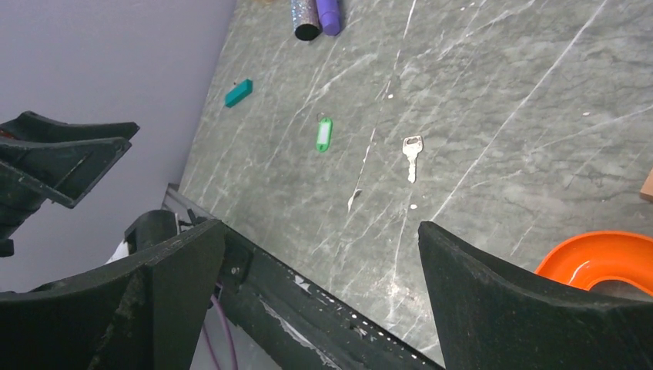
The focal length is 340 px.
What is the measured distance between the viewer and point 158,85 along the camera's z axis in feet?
2.393

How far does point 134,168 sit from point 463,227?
27.88 inches

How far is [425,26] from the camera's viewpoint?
40.0 cm

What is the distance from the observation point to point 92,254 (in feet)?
2.364

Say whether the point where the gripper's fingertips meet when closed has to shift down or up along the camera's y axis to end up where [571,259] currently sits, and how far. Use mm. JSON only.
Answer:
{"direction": "down", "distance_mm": 35}

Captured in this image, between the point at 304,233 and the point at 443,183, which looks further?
the point at 304,233

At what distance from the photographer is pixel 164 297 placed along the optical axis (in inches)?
3.77

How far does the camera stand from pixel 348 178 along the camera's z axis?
0.432m

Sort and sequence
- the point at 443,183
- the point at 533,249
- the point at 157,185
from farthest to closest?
1. the point at 157,185
2. the point at 443,183
3. the point at 533,249

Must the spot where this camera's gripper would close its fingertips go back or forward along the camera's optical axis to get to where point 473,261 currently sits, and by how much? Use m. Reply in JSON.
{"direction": "back", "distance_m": 0.056}

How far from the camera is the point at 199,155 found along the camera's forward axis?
2.394ft

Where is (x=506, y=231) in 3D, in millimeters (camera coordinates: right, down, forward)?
(155, 43, 296)

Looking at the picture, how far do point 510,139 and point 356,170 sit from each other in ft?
0.594

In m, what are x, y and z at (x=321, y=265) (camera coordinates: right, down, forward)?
(-0.014, 0.106, 0.433)

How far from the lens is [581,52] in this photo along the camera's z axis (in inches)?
11.23

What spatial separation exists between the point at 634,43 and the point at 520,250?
18.7 centimetres

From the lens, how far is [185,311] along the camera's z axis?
0.109 meters

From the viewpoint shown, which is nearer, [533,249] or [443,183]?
[533,249]

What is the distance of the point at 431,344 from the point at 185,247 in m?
0.288

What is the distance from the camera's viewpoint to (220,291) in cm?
56.0

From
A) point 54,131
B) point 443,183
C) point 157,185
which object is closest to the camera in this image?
point 443,183

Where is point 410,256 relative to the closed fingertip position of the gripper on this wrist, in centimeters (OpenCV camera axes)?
(8.8, 5.8, 20.3)

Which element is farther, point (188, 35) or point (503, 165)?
point (188, 35)

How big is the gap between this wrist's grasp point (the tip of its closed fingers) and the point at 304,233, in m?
0.322

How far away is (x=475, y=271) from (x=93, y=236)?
33.07 inches

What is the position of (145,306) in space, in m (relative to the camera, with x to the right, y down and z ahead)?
(-0.049, 0.032, 0.087)

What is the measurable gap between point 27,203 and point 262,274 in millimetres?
291
